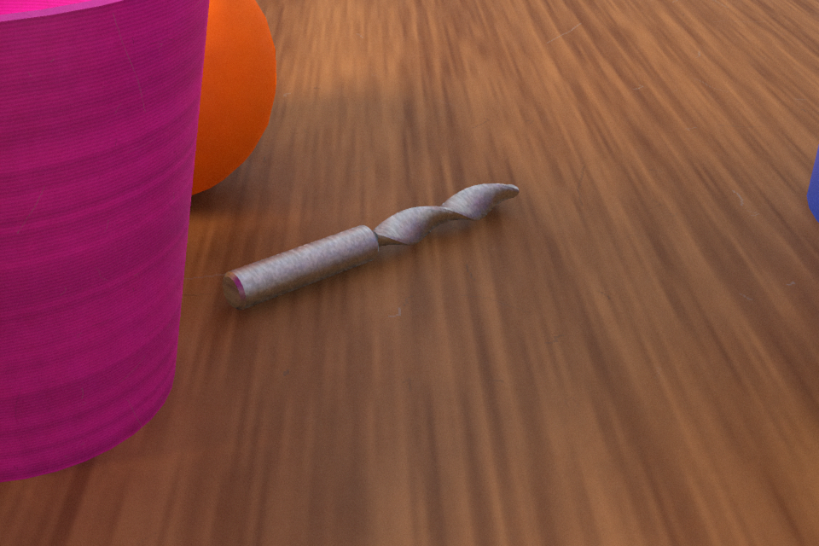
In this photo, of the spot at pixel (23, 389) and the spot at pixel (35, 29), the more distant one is the spot at pixel (23, 389).
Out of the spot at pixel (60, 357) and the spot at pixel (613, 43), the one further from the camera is the spot at pixel (613, 43).
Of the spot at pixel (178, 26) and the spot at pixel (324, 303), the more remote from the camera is the spot at pixel (324, 303).
